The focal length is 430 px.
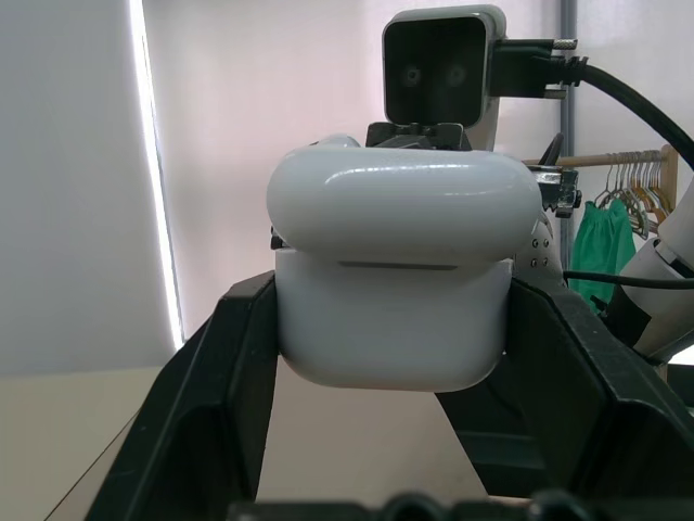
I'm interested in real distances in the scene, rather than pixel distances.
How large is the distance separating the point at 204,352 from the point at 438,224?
0.145 ft

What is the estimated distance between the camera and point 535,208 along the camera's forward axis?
74mm

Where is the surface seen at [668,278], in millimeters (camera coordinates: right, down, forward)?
(213, 11, 280)

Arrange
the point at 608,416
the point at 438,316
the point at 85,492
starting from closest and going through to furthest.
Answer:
the point at 608,416 → the point at 438,316 → the point at 85,492

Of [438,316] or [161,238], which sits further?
[161,238]

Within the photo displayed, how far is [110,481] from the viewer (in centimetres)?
5.9

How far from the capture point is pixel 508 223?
0.073 m

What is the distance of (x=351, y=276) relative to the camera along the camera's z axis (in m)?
0.088

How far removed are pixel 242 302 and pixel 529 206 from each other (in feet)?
0.180

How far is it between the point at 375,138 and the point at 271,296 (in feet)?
0.318

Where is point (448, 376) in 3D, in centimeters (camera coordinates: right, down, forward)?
(2.1, 2.4, 8.9)

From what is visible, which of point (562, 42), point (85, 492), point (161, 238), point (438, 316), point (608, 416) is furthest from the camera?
point (161, 238)

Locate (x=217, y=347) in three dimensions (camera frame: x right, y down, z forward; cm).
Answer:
(-2.1, 1.4, 6.9)

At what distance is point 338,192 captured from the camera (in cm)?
7.4

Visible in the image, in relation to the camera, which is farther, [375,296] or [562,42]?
[562,42]

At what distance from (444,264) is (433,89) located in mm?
109

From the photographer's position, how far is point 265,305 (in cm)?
8.7

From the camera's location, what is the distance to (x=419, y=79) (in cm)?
16.7

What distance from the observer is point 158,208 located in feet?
3.318

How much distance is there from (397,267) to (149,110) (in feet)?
3.407

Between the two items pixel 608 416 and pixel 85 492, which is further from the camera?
pixel 85 492

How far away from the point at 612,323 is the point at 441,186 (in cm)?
31.9

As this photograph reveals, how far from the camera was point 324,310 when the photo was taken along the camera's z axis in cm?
8.9
